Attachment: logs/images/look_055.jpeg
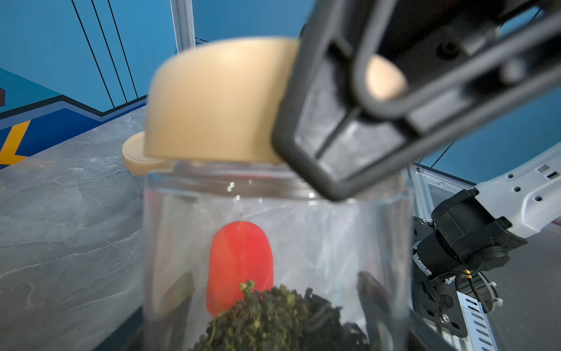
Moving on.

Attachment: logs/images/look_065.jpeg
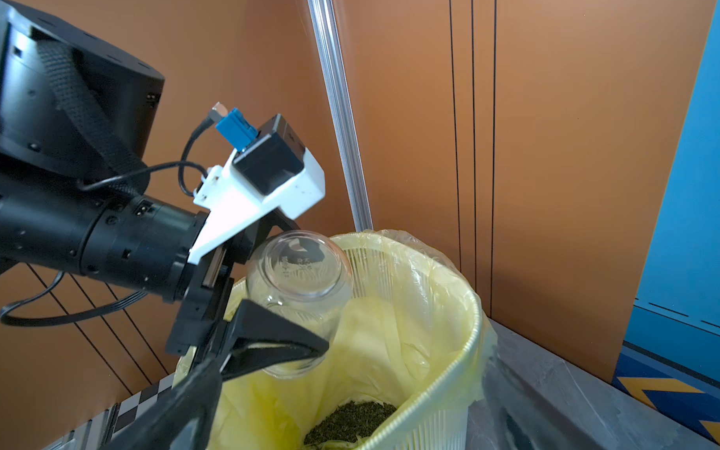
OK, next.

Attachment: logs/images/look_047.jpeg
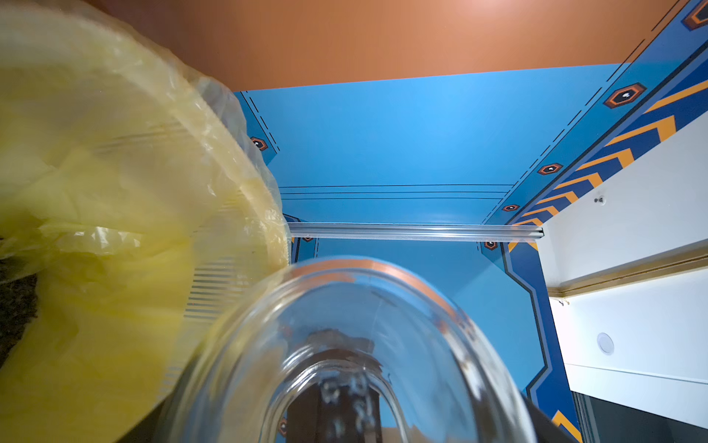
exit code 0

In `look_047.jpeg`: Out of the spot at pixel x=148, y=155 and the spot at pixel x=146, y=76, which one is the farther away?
spot at pixel x=148, y=155
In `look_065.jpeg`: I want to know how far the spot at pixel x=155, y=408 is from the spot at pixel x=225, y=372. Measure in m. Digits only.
0.115
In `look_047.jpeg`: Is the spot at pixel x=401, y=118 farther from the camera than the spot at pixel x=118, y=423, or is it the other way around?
spot at pixel x=401, y=118
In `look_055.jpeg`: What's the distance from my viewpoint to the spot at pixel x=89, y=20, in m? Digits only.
0.408
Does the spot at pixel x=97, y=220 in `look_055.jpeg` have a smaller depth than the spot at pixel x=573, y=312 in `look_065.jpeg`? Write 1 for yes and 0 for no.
1
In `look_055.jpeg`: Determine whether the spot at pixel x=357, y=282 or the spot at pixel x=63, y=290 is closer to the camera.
spot at pixel x=357, y=282
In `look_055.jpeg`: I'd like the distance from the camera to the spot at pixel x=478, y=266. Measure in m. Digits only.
0.259
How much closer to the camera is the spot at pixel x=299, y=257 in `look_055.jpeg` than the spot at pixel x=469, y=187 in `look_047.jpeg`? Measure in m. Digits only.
0.589
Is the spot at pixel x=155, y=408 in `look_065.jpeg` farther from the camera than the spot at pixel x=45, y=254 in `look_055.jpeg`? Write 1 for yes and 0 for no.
0
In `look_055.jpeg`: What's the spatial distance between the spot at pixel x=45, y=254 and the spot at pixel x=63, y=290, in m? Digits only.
0.066
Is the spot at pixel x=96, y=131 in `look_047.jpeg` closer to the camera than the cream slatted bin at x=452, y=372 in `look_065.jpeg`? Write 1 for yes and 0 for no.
1
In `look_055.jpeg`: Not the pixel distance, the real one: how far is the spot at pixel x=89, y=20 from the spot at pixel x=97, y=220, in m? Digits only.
0.393
